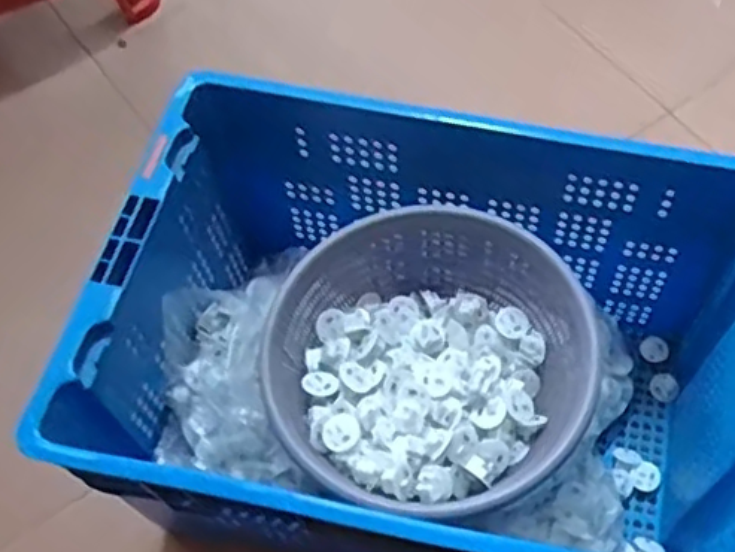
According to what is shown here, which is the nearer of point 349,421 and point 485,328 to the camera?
point 349,421

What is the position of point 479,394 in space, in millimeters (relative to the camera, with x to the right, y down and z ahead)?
(102, 108, 741)

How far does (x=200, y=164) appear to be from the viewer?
2.695ft

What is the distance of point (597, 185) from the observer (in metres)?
0.794

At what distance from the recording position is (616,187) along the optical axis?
2.590 feet

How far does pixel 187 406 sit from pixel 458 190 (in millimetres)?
344

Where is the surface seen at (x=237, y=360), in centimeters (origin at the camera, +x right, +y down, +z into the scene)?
(-11.8, 8.0, 78.2)

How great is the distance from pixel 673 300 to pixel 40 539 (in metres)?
0.756

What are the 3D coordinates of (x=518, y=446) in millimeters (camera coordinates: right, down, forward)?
(138, 156, 740)

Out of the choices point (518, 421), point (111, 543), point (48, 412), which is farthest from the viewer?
point (111, 543)

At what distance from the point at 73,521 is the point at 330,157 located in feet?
1.634

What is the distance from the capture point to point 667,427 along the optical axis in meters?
0.915

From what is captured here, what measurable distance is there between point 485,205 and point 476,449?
0.869 feet

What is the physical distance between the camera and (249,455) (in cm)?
78.4

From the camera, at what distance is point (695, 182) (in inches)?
30.19

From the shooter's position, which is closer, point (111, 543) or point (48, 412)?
point (48, 412)

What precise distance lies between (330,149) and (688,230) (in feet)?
1.198

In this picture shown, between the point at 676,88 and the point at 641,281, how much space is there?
0.399 metres

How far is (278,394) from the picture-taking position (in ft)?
2.392

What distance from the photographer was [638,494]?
2.868 ft

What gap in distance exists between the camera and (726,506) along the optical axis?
65.6cm

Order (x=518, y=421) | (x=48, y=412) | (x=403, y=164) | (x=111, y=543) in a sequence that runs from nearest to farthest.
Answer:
(x=48, y=412), (x=518, y=421), (x=403, y=164), (x=111, y=543)

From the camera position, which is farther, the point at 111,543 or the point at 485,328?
the point at 111,543
